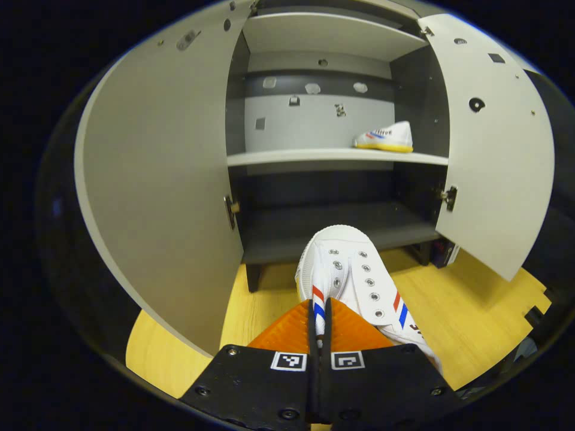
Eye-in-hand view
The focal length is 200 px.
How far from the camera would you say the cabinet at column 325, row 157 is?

About 289 mm from the camera.

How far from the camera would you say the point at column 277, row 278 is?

About 444 mm from the camera.

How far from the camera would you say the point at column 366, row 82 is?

About 424 mm from the camera.

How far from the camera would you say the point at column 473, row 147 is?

About 206 mm from the camera.

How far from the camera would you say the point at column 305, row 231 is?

About 426 mm from the camera.

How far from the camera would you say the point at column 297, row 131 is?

About 515 mm from the camera.

